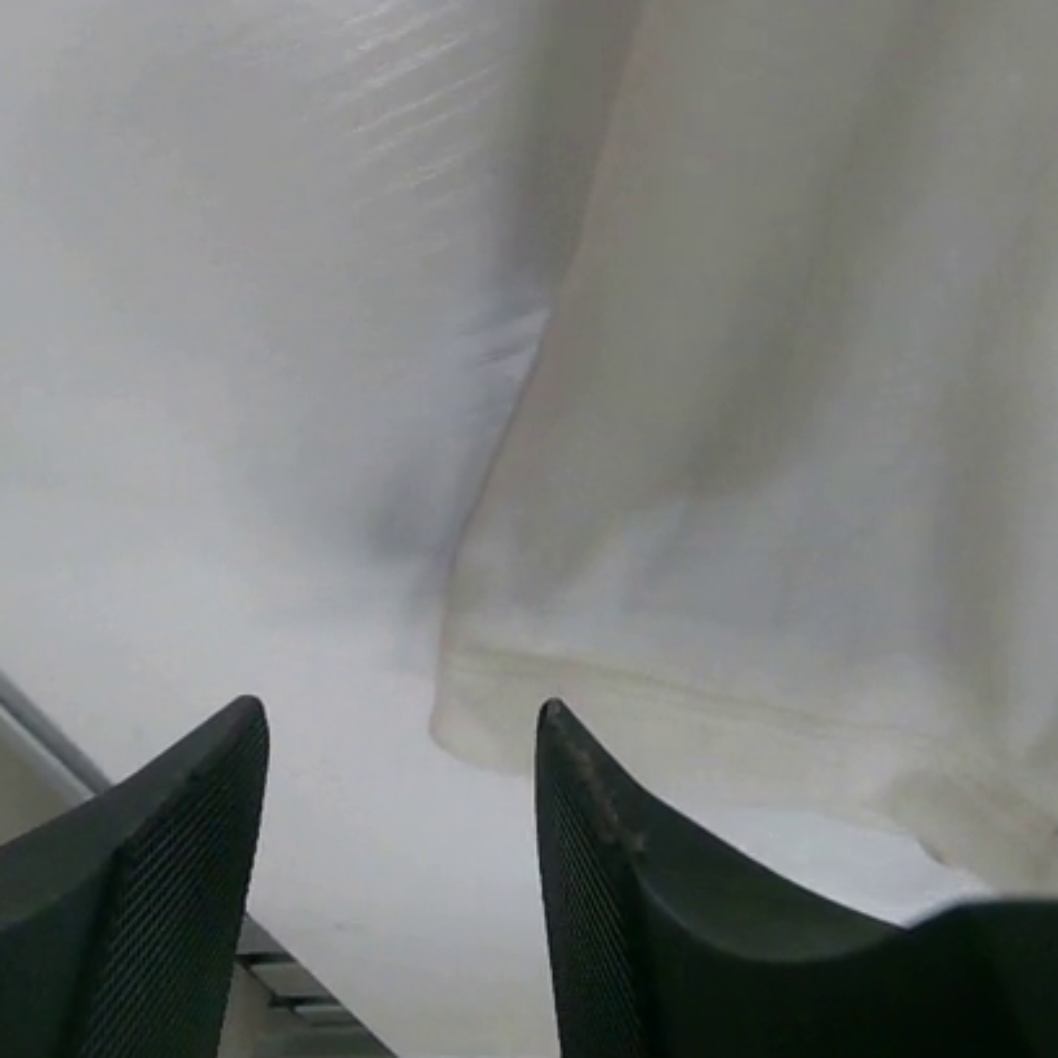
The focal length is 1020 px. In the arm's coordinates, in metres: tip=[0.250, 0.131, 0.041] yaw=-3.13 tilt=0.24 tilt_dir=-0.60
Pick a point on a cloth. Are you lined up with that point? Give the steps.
Cloth: pixel (869, 517)
Spot straight below the gripper: (442, 560)
Error right in the image: about 0.064 m
Error up in the image: about 0.019 m
Image right, in the arm's axes = (cos(yaw), sin(yaw)) = (cos(-3.13), sin(-3.13)) = (-1.000, -0.012)
Image up, in the arm's axes = (-sin(yaw), cos(yaw)) = (0.012, -1.000)
Move = error right * image right + error up * image up = 0.064 * (-1.000, -0.012) + 0.019 * (0.012, -1.000) = (-0.064, -0.020) m
New position = tip + move = (0.250, 0.131) + (-0.064, -0.020) = (0.186, 0.111) m
Length of the move = sqrt((-0.064)^2 + (-0.020)^2) = 0.067 m
Lined up (within 0.02 m)? 0.067 >= 0.02, so no
